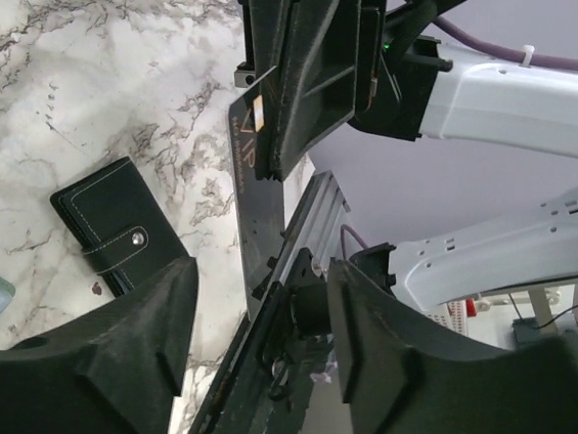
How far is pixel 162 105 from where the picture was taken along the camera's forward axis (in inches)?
15.50

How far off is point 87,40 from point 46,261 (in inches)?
7.58

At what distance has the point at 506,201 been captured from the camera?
67.4 cm

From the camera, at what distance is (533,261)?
0.35 metres

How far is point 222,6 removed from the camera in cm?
55.1

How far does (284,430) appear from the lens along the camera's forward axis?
0.43m

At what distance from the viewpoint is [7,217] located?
243mm

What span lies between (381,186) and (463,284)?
364 mm

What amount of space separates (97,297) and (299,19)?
0.23 m

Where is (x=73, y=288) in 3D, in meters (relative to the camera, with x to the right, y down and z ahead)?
(-0.148, 0.049, 0.269)

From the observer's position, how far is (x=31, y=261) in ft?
0.82

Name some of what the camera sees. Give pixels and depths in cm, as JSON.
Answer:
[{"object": "dark credit card", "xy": [257, 198], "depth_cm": 14.5}]

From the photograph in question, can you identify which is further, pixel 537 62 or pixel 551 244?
pixel 551 244

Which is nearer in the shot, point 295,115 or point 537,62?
point 295,115

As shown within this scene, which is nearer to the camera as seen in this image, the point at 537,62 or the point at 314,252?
the point at 537,62

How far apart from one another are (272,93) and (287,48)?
0.075 feet

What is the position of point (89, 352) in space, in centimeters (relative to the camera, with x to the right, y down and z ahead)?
(-3.2, 2.2, 6.4)

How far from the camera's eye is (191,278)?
0.423 ft
